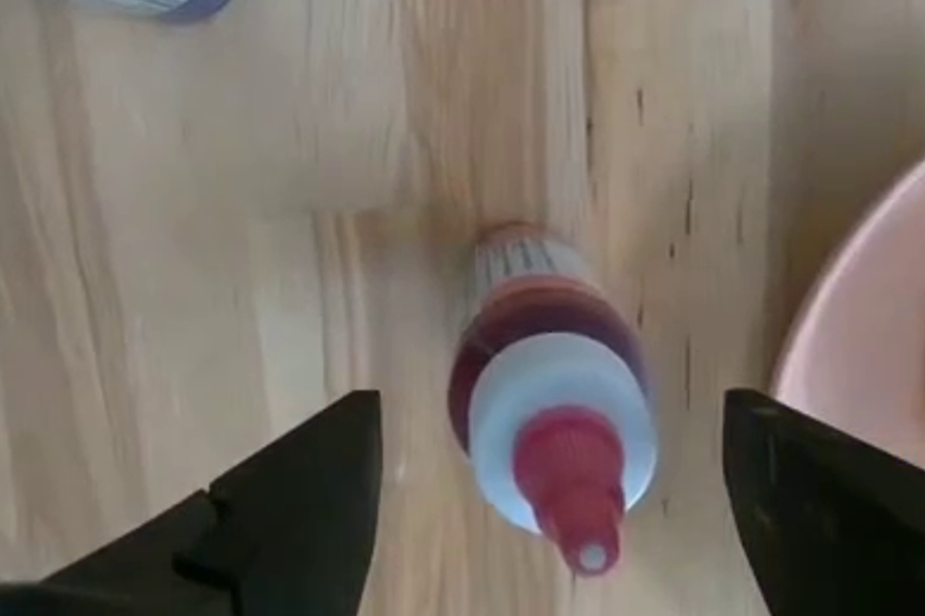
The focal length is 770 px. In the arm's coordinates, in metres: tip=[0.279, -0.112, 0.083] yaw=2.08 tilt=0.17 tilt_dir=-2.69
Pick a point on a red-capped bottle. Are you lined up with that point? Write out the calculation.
Red-capped bottle: at (548, 393)
Going straight down, the gripper lands at: (562, 418)
Gap right in the picture ≈ -0.003 m
Gap up in the picture ≈ 0.004 m
Picture right, in the arm's axes = (cos(yaw), sin(yaw)) = (cos(2.08), sin(2.08)) = (-0.487, 0.873)
Picture up, in the arm's axes = (-sin(yaw), cos(yaw)) = (-0.873, -0.487)
Move = gap right × picture right + gap up × picture up = -0.003 × (-0.487, 0.873) + 0.004 × (-0.873, -0.487) = (-0.002, -0.005) m
New position = tip + move = (0.279, -0.112) + (-0.002, -0.005) = (0.277, -0.117) m
Distance to move = √((-0.002)² + (-0.005)²) = 0.005 m
Lined up (within 0.02 m)? 0.005 < 0.02, so yes
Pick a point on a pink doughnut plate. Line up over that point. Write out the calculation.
Pink doughnut plate: at (904, 286)
Going straight down, the gripper lands at: (562, 418)
Gap right in the picture ≈ 0.092 m
Gap up in the picture ≈ 0.003 m
Picture right, in the arm's axes = (cos(yaw), sin(yaw)) = (cos(2.08), sin(2.08)) = (-0.487, 0.873)
Picture up, in the arm's axes = (-sin(yaw), cos(yaw)) = (-0.873, -0.487)
Move = gap right × picture right + gap up × picture up = 0.092 × (-0.487, 0.873) + 0.003 × (-0.873, -0.487) = (-0.047, 0.079) m
New position = tip + move = (0.279, -0.112) + (-0.047, 0.079) = (0.232, -0.033) m
Distance to move = √((-0.047)² + 0.079²) = 0.092 m
Already lined up (within 0.02 m)? 0.092 ≥ 0.02, so no
